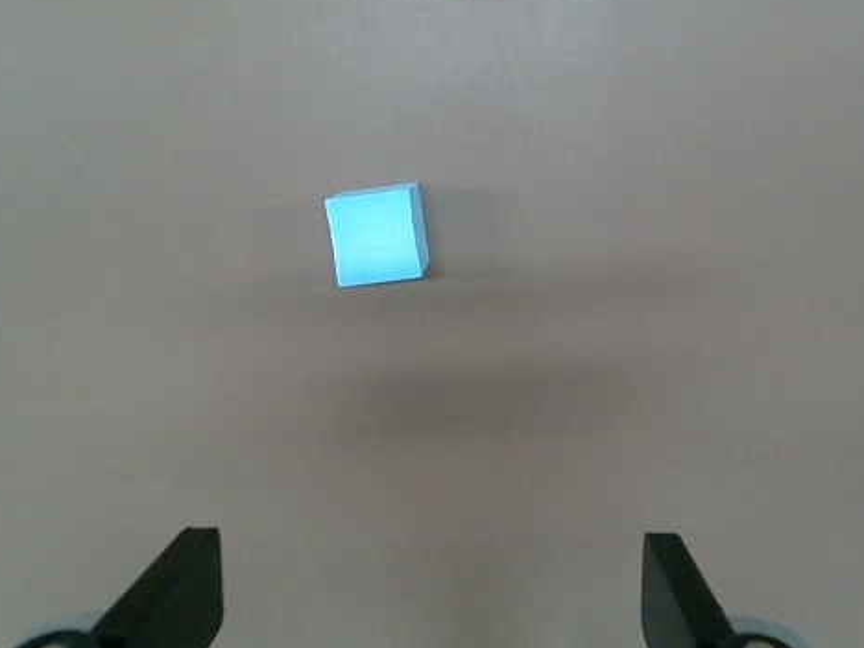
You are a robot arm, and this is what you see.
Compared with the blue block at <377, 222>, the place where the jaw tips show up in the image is lower.
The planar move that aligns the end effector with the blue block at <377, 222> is 5.9cm left and 7.0cm up.
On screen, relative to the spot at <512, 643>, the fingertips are higher.
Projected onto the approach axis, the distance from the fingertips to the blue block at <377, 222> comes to 32.6cm.
